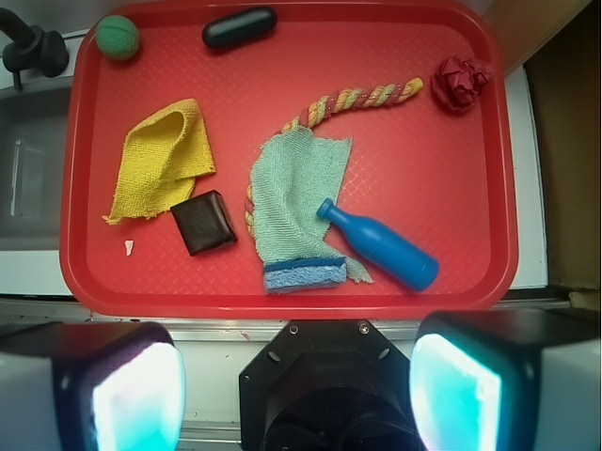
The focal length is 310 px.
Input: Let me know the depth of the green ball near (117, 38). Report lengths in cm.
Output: About 29.7 centimeters
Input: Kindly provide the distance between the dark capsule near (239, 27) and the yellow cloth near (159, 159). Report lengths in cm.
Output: About 15.5 centimeters
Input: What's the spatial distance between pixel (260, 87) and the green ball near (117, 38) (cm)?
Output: About 15.4 centimeters
